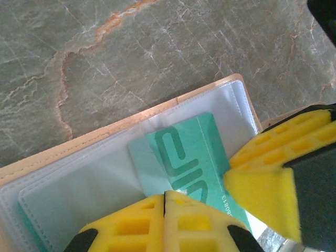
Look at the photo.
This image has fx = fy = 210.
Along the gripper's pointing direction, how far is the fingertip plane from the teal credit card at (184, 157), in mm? 21
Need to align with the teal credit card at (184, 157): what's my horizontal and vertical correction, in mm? 8 right / 10 up
